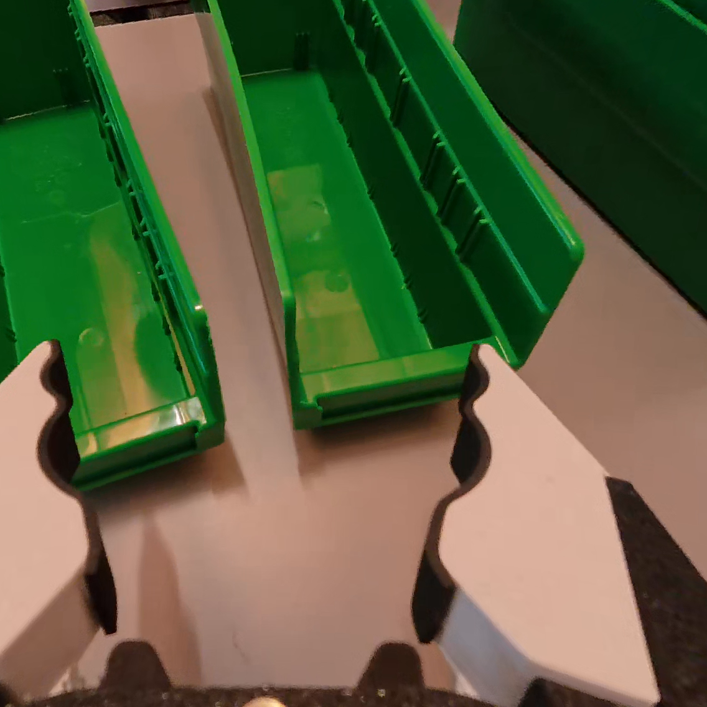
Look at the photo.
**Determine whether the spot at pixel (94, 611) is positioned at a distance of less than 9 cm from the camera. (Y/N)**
Y

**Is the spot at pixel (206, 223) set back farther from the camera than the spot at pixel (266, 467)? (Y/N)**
Y

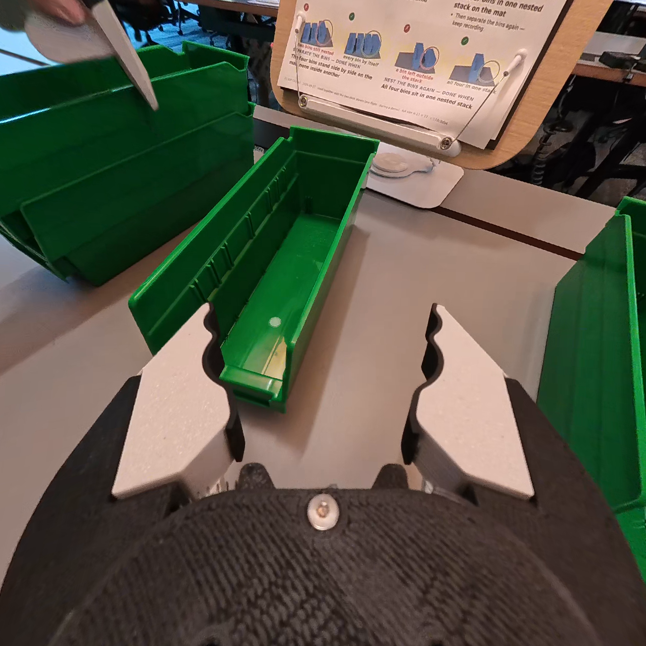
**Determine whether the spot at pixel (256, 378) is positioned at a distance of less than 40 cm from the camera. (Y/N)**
Y

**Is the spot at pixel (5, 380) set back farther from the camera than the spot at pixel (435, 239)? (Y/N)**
N

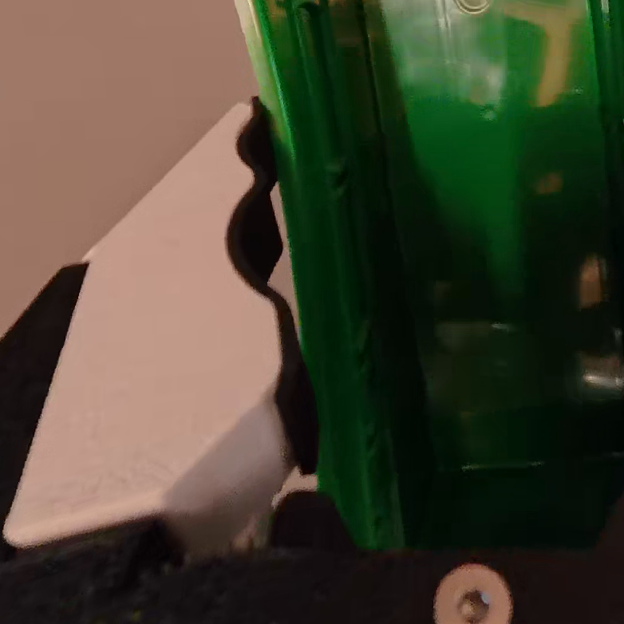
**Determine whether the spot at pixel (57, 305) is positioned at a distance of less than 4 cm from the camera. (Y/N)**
N

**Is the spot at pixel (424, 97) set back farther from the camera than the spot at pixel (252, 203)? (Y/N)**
Y

